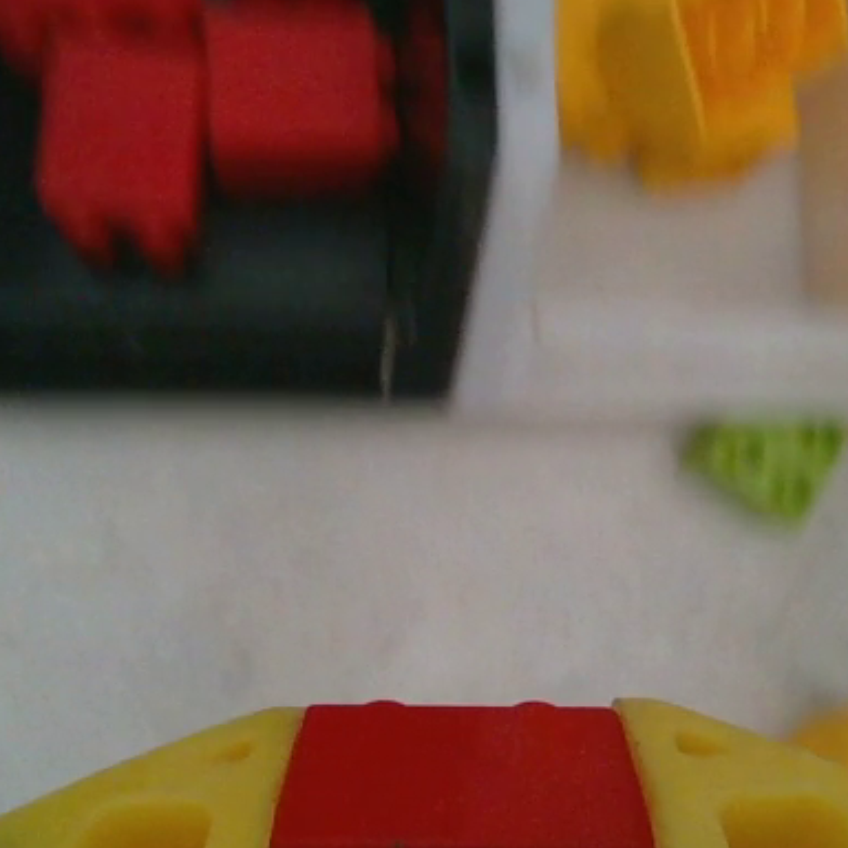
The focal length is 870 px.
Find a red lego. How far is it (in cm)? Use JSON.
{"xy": [462, 844], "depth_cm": 6.3}
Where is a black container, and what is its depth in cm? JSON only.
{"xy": [179, 347], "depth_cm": 17.9}
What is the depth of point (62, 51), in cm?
18.6
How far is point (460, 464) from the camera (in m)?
0.228
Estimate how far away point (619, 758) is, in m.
0.076
